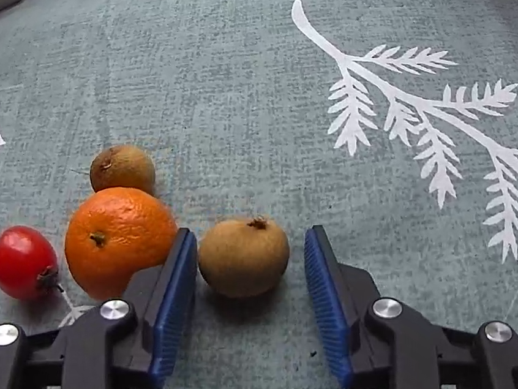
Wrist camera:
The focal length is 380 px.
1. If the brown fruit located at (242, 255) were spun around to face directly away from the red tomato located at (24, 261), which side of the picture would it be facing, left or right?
right
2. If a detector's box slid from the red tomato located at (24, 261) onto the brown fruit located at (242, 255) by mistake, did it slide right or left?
right
